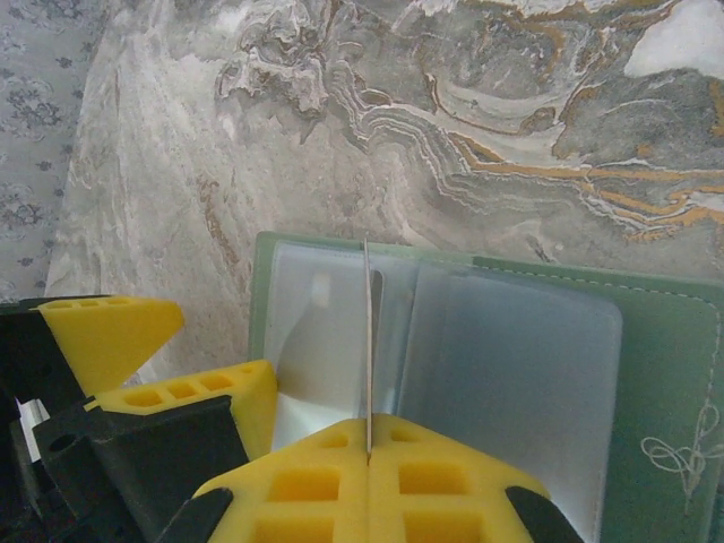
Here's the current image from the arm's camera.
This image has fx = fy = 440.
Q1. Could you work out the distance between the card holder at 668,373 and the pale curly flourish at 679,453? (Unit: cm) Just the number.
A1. 1.6

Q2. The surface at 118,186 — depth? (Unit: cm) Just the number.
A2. 35.1

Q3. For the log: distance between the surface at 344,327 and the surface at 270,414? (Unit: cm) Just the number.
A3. 4.4

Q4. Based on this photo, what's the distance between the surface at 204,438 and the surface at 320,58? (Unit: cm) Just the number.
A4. 15.4

